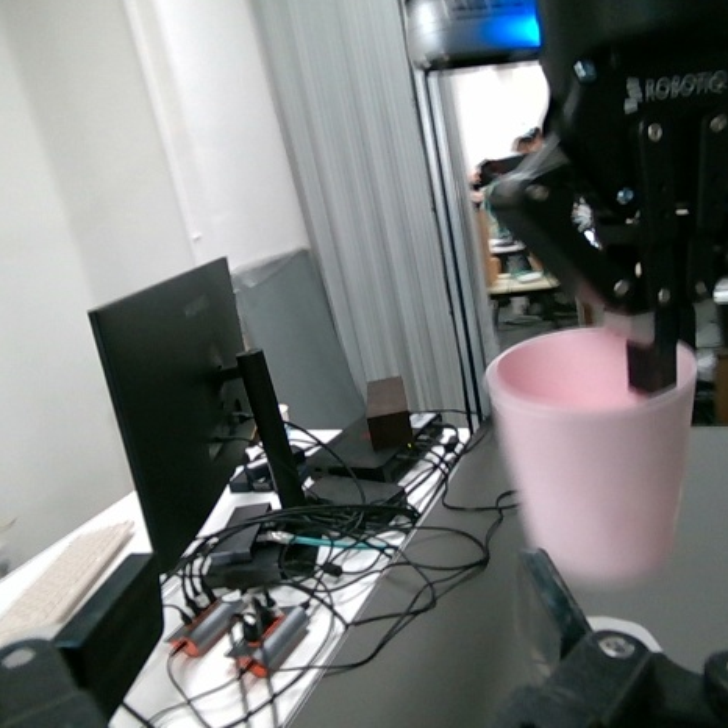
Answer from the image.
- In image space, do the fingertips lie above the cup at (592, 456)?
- No.
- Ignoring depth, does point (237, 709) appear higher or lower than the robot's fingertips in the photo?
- In the photo, point (237, 709) appears lower than the robot's fingertips.
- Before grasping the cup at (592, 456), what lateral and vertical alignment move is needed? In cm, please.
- The horizontal and vertical correction to target the cup at (592, 456) is 9.8 centimeters to the right and 1.5 centimeters up.
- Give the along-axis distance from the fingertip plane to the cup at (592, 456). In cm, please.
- Looking down the gripper's axis, the fingertips are behind the cup at (592, 456) by 8.5 centimeters.
